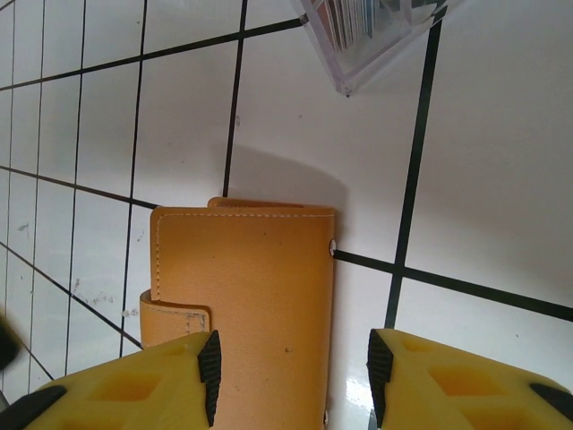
distance camera to the card holder at pixel 243,287: 0.142 meters
distance from camera to the point at 163,319: 0.149 meters
larger camera distance the point at 324,34 or the point at 188,370: The point at 324,34
Distance (the point at 163,319, the card holder at pixel 243,287): 0.038 meters
deeper of the point at 482,99 and the point at 25,215: The point at 25,215
the point at 482,99 to the point at 431,302 straight line: 0.071 meters
the point at 431,302 distance from viewpoint: 0.126 meters
the point at 495,199 observed depth: 0.113 meters
